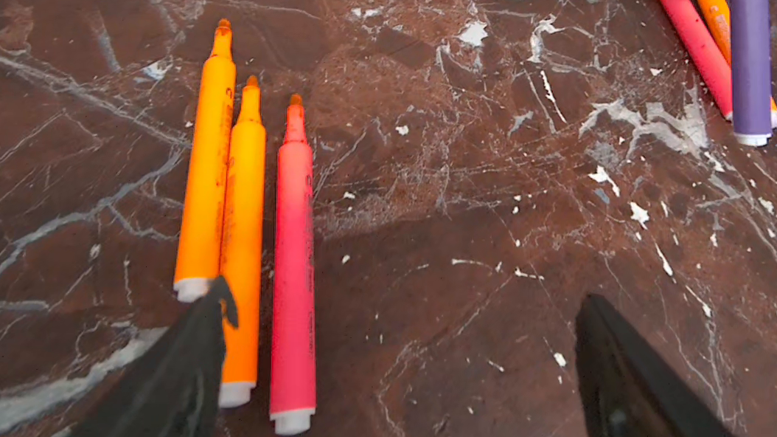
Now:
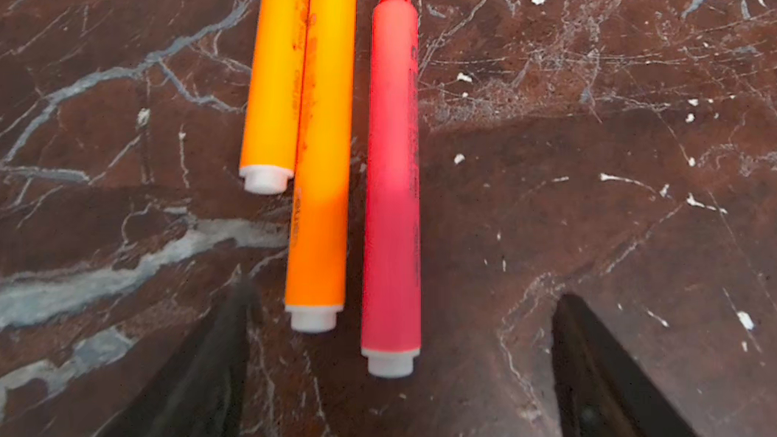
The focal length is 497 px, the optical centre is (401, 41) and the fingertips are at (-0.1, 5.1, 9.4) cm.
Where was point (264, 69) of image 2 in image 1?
[193, 204]
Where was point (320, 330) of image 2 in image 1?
[238, 404]
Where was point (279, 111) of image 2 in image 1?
[204, 235]
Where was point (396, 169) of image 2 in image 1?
[295, 272]
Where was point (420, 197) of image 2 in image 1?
[315, 291]
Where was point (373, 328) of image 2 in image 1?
[278, 396]
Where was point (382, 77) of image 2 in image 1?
[285, 202]
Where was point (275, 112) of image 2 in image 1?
[202, 236]
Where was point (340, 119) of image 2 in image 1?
[253, 237]
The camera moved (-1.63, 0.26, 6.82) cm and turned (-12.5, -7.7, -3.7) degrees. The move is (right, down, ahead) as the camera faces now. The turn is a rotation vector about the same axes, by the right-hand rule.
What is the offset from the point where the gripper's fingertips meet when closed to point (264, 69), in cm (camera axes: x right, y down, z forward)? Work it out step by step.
In image 1: (193, 204)
Lens distortion: small
Corrected for the turn = (193, 204) rotated by (12.5, 7.7, 3.7) degrees = (269, 75)
Shift in y = 75 - 69 = 6 px, too small to triangulate
Depth ≈ 14.8 cm
Right of the camera = (x - centre x) · depth / focal length = (264 - 401) · 14.8 / 497 = -4.1 cm
Down from the camera = (y - centre y) · depth / focal length = (69 - 41) · 14.8 / 497 = 0.8 cm
From the fingertips = (right, down, depth) - fingertips = (-4.1, 0.8, 14.8) - (-0.1, 5.1, 9.4) = (-4.0, -4.3, 5.4) cm
Is that point where the fingertips would close? no
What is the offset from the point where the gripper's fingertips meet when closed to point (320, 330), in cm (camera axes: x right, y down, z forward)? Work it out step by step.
In image 1: (238, 404)
Lens distortion: small, but non-square pixels can throw off triangulation
Depth ≈ 12.9 cm
Right of the camera ≈ -2.1 cm
Down from the camera ≈ 7.0 cm
From the fingertips = (right, down, depth) - fingertips = (-2.1, 7.0, 12.9) - (-0.1, 5.1, 9.4) = (-2.0, 1.9, 3.5) cm
Is that point where the fingertips would close? no
